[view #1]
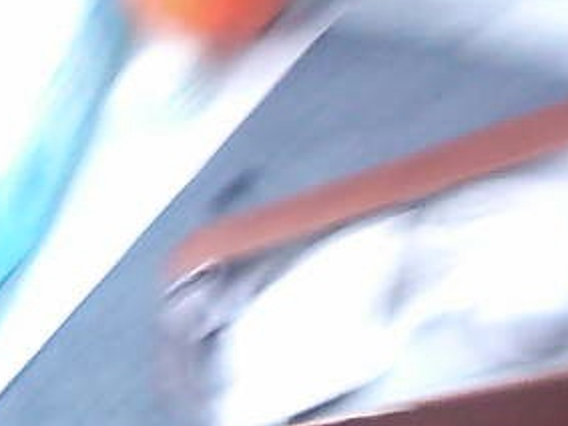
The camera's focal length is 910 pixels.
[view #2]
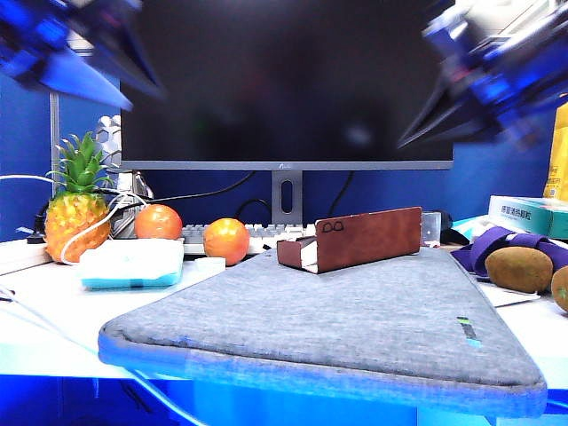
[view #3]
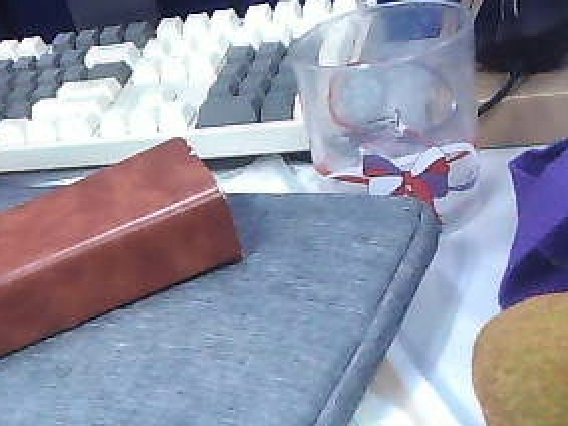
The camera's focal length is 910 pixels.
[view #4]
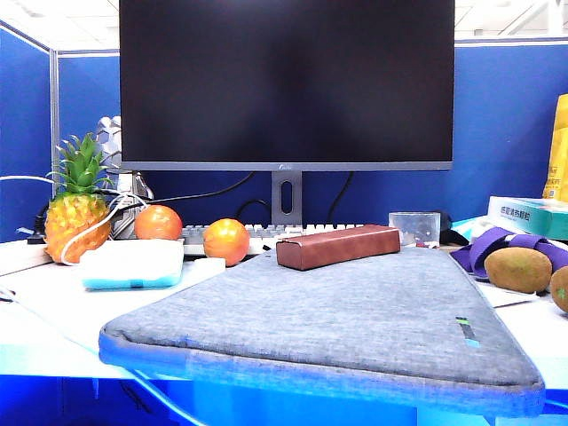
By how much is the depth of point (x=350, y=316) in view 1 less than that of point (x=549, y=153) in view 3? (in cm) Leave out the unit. 15.7
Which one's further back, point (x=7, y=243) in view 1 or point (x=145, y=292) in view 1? point (x=7, y=243) in view 1
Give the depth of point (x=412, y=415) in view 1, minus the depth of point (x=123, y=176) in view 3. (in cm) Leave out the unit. -20.5
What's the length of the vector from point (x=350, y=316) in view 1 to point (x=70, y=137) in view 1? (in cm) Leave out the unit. 21.6
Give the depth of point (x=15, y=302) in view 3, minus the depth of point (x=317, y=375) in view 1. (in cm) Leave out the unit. 8.2
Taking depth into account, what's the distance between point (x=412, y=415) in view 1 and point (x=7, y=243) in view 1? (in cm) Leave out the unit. 25.6
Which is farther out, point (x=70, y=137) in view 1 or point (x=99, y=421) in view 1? point (x=70, y=137) in view 1
